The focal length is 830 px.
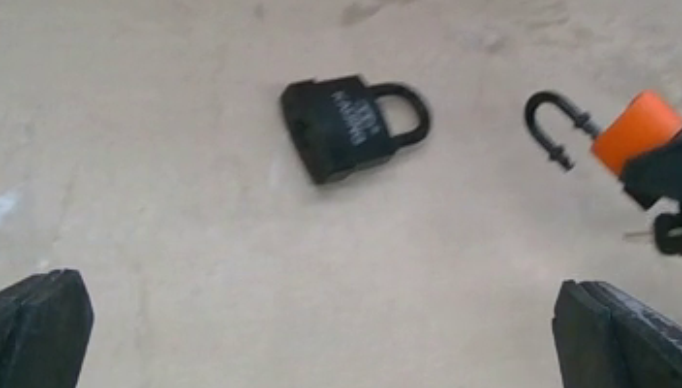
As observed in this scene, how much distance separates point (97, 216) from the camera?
16.05 inches

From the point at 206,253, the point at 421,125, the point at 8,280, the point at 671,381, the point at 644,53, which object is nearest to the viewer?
the point at 671,381

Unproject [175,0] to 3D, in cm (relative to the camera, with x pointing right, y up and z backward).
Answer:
(-9.5, 11.1, -47.5)

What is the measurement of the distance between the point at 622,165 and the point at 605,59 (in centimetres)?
21.8

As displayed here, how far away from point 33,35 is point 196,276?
153 mm

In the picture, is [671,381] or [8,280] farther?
[8,280]

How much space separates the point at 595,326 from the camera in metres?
0.125

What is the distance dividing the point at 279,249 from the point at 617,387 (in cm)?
32.8

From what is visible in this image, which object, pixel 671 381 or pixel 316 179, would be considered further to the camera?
pixel 316 179

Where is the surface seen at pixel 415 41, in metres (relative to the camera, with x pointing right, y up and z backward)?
(0.048, 0.098, -0.529)

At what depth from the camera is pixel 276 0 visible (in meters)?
0.502

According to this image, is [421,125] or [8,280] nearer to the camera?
[8,280]

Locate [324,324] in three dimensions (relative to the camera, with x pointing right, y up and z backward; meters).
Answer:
(-0.008, -0.066, -0.427)

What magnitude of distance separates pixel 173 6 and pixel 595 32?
308 mm

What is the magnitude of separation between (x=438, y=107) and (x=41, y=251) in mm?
247

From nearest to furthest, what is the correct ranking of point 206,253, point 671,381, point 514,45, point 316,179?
point 671,381 < point 206,253 < point 316,179 < point 514,45

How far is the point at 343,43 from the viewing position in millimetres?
507

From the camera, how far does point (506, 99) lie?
538 millimetres

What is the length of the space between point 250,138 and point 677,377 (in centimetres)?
37.4

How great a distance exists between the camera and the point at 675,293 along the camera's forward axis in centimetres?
52.2

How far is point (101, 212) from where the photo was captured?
40.9 centimetres

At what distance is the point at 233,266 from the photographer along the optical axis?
0.423 metres

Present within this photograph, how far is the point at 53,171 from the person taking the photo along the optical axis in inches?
16.08
